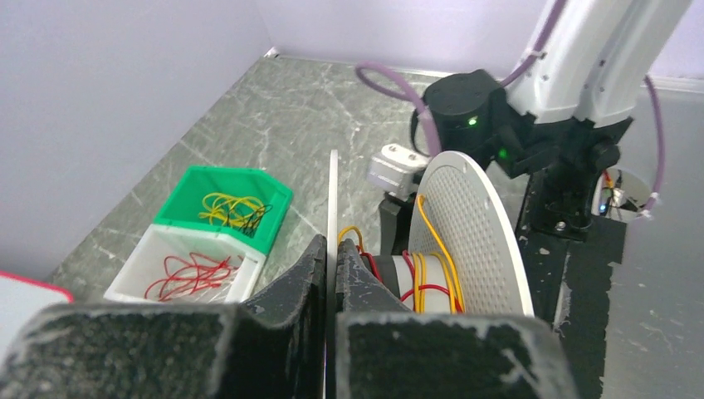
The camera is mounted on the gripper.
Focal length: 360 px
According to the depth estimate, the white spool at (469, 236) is 16.6 cm from the camera.
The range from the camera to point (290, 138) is 72.5 cm.
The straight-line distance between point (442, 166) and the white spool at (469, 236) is 5.0 cm.
